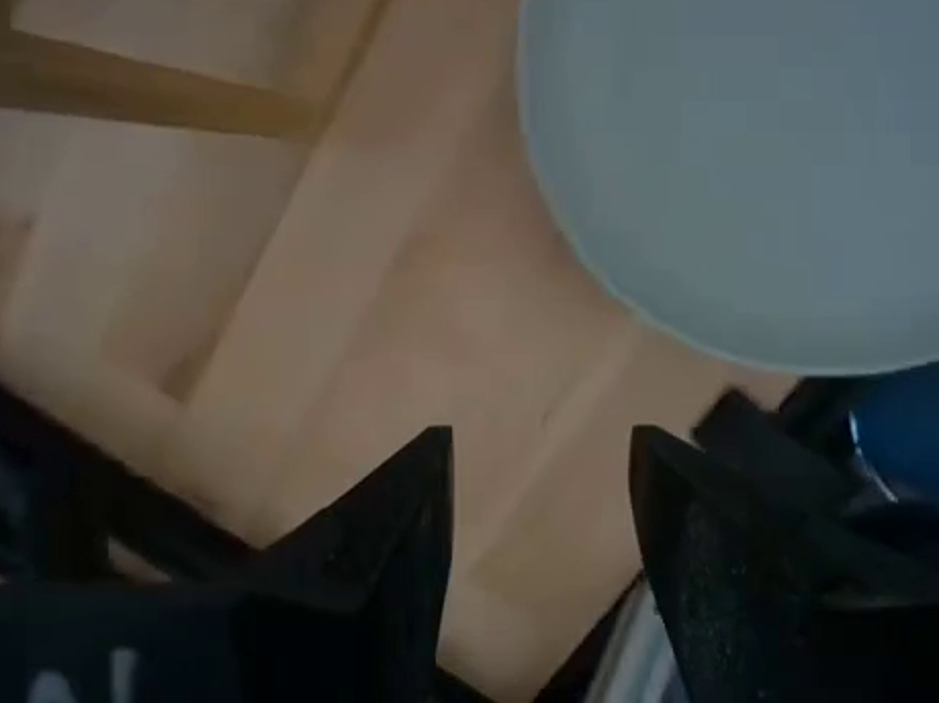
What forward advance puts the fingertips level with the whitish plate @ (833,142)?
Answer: Around 5in
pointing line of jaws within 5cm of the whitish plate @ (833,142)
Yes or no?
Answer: No
